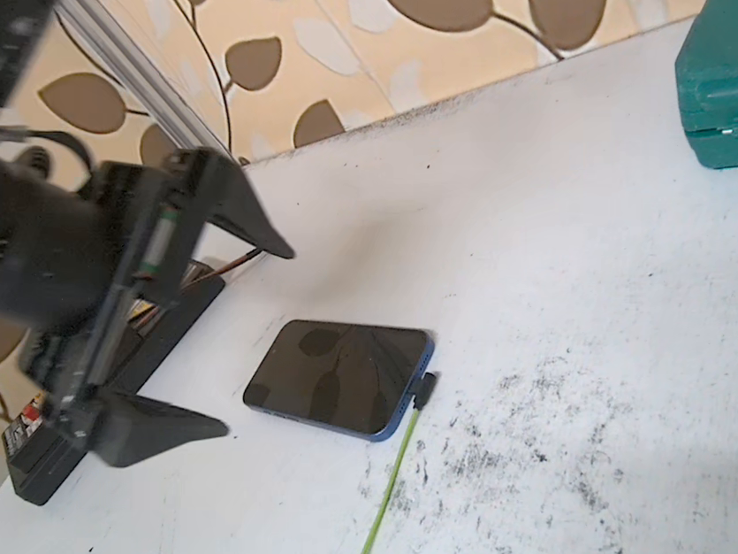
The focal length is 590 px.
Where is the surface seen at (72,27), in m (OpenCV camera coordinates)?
(-0.359, -0.279, 0.764)

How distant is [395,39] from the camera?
0.591 meters

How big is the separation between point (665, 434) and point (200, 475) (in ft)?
1.021

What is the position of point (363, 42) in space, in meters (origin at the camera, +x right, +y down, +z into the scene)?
(-0.003, -0.215, 0.610)

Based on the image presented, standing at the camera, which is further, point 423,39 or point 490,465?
point 423,39

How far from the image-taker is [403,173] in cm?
54.5

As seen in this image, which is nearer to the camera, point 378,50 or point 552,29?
point 552,29

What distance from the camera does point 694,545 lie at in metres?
0.208

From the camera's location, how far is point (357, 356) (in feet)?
1.292

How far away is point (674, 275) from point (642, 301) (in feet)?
0.067

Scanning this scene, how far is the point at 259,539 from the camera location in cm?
34.5

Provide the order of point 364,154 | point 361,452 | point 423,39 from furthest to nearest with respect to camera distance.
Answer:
point 364,154
point 423,39
point 361,452

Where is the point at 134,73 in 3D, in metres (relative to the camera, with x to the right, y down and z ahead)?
(-0.297, -0.239, 0.796)

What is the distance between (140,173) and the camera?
0.295 m

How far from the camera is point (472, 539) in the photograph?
10.37 inches

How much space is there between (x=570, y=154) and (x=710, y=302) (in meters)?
0.168

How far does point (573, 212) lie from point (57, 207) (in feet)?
0.929

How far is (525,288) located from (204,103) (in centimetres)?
58.3

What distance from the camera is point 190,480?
0.423 m

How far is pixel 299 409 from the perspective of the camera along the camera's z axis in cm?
39.4

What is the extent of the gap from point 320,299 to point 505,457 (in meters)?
0.235

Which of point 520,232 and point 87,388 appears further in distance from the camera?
point 520,232

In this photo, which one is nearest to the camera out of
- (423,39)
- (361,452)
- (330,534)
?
(330,534)
